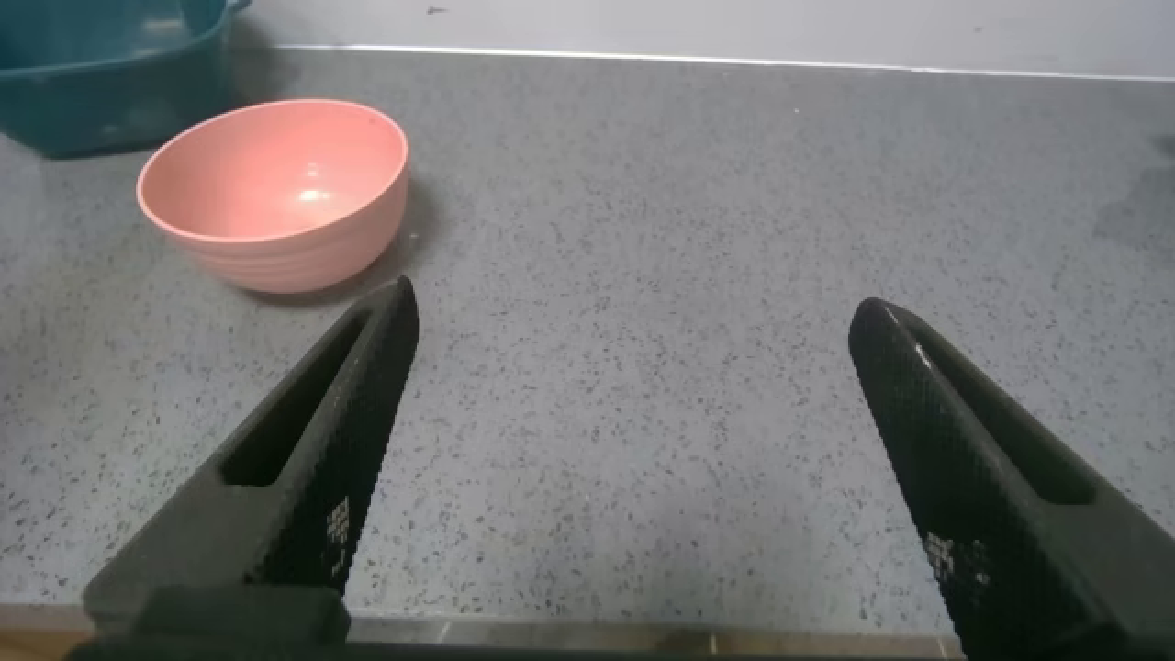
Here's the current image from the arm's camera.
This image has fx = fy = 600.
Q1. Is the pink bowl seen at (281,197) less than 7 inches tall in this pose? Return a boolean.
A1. True

